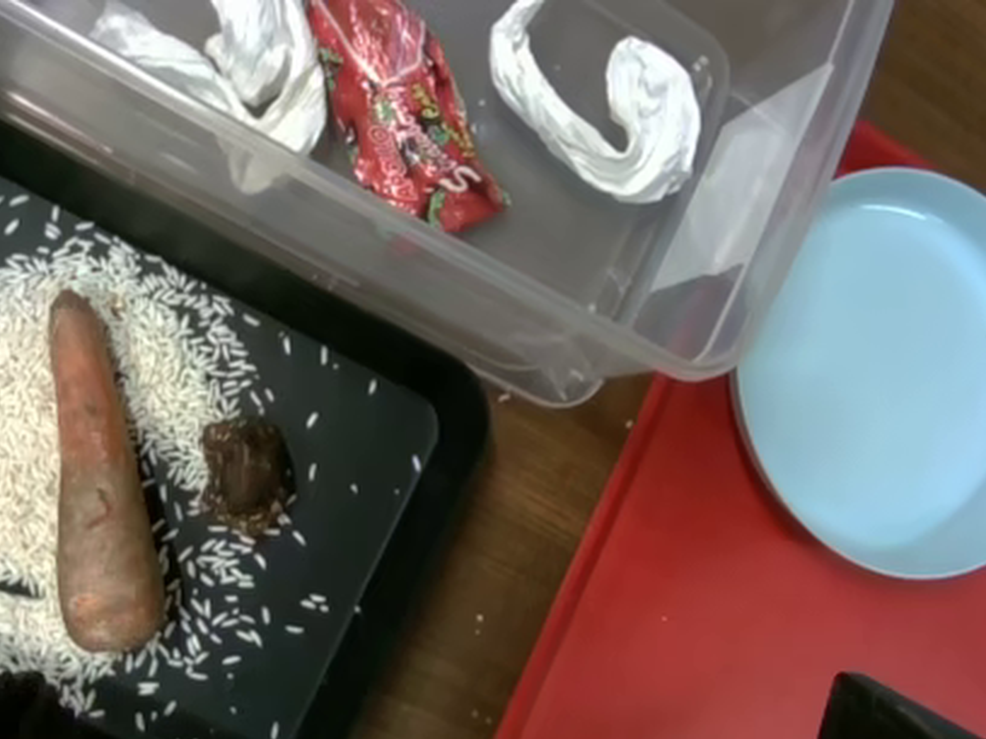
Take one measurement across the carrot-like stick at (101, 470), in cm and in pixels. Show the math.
Real span ≈ 12.3 cm
Edge pixels: (91, 306), (114, 653)
Span in the image = √((114 - 91)² + (653 - 306)²) = 348 px
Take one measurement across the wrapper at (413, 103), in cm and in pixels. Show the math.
Real span ≈ 4.7 cm
Edge pixels: (344, 133), (453, 87)
Span in the image = √((453 - 344)² + (133 - 87)²) = 118 px
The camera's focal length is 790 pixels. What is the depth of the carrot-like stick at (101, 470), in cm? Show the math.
Depth = focal length × real span / span in the image = 790 × 12.3 / 348 = 27.9 cm
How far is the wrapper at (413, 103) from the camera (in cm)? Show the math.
Depth = focal length × real span / span in the image = 790 × 4.7 / 118 = 31.5 cm
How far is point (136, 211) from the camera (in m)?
0.28
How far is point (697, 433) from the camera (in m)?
0.34
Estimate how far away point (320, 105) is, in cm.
29.6
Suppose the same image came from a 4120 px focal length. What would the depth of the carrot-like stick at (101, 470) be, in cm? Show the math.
Depth = focal length × real span / span in the image = 4120 × 12.3 / 348 = 145.6 cm
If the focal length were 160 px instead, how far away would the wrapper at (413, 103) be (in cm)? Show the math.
Depth = focal length × real span / span in the image = 160 × 4.7 / 118 = 6.4 cm
